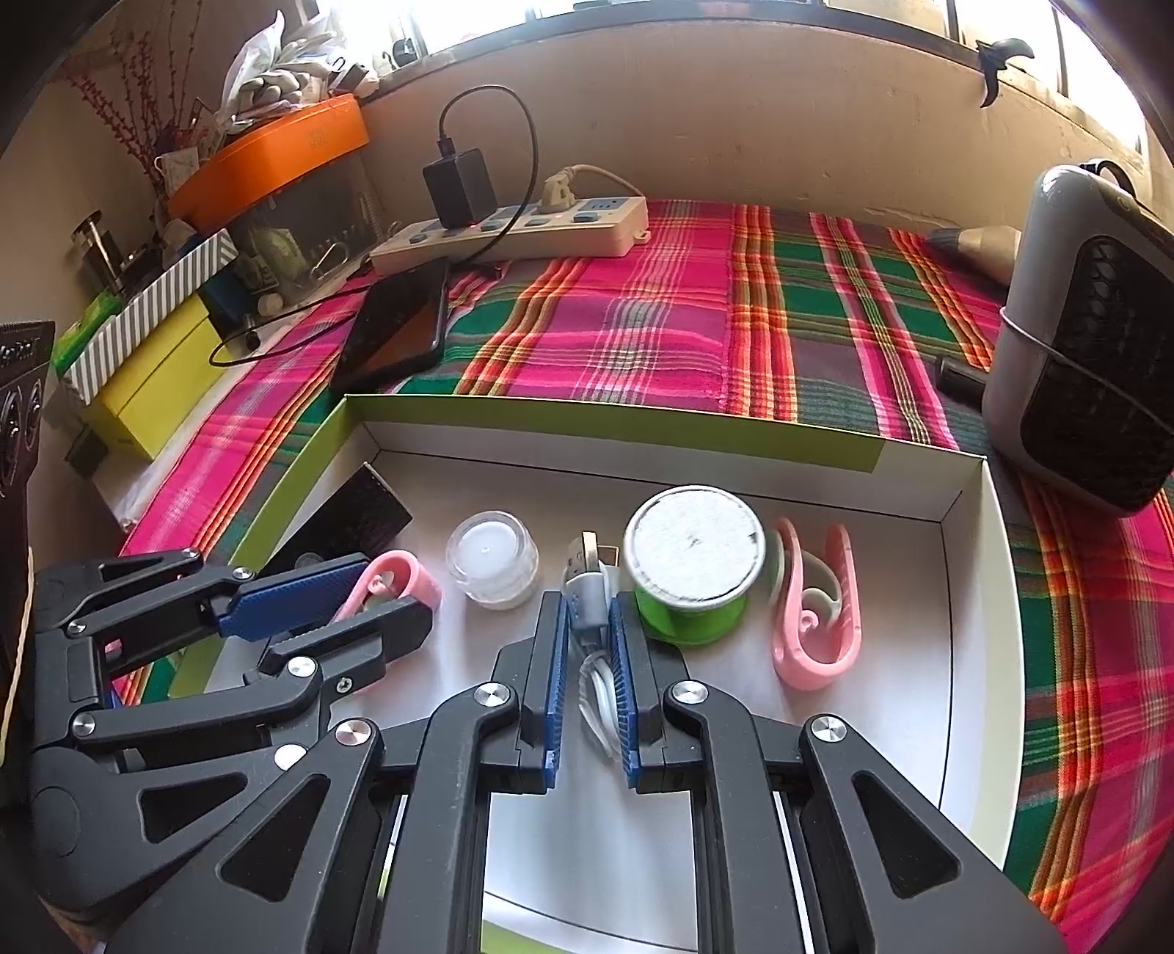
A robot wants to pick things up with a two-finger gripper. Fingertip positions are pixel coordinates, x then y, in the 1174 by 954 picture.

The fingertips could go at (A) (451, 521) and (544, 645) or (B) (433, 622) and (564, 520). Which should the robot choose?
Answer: A

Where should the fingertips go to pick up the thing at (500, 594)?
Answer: [[487, 507], [515, 647]]

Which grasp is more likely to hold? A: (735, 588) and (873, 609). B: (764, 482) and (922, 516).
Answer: A

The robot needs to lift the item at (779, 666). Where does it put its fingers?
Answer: [[729, 605], [877, 613]]

